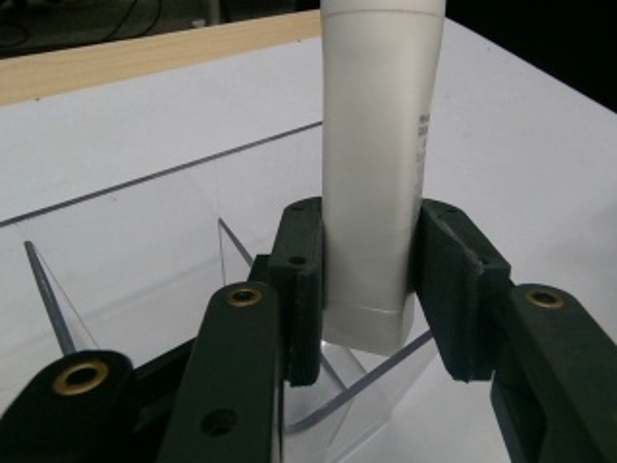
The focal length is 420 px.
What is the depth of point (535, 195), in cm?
27.4
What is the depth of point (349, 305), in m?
0.102
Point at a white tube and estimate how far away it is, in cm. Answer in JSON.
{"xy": [378, 33], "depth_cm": 8.1}
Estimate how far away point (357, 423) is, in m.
0.123
